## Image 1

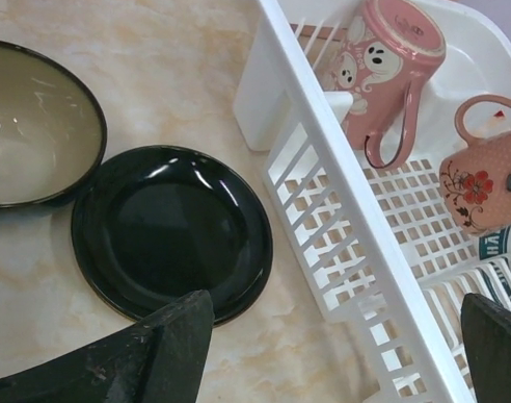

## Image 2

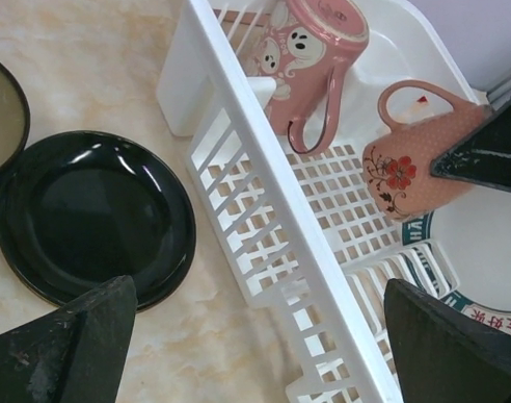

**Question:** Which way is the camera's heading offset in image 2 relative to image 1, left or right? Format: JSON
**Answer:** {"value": "right"}

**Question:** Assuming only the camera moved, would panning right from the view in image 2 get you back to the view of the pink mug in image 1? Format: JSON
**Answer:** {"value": "no"}

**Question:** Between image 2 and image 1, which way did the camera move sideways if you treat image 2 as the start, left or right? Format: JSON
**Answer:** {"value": "left"}

